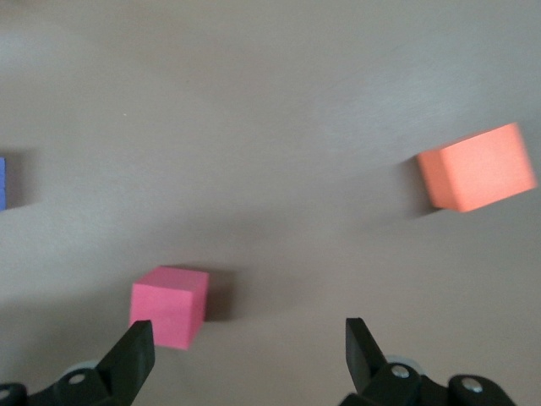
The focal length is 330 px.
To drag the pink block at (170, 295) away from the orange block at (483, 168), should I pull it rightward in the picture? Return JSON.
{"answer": "no"}
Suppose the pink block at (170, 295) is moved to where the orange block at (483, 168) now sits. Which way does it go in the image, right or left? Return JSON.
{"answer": "right"}
